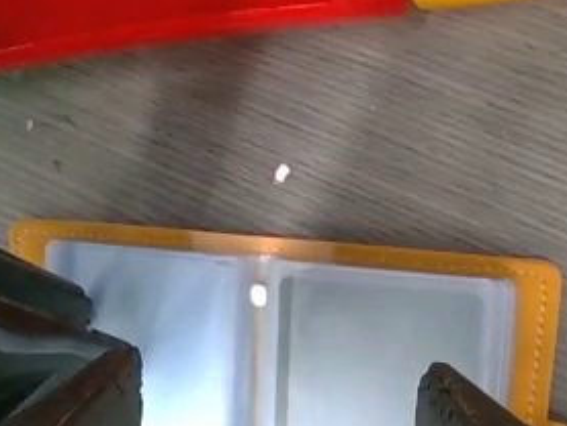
(1) The point at (x=559, y=91) — depth? Measure in cm. Reply in plain English.
Solution: The photo places the point at (x=559, y=91) at a depth of 19.7 cm.
(2) Tell me the distance between the point at (x=248, y=95) and the point at (x=275, y=308). Measure in cm. Reply in plain English.
Solution: In the real scene, the point at (x=248, y=95) and the point at (x=275, y=308) are separated by 5.8 cm, point to point.
(3) what's the real distance the point at (x=365, y=156) to the point at (x=559, y=91)
Measure in cm. Reply in plain English.
Solution: The distance from the point at (x=365, y=156) to the point at (x=559, y=91) is 5.1 cm.
(4) Camera-to-point at (x=248, y=95) range? Measure in cm. Reply in plain English.
Solution: From where the picture was taken, the point at (x=248, y=95) is about 22.1 cm away.
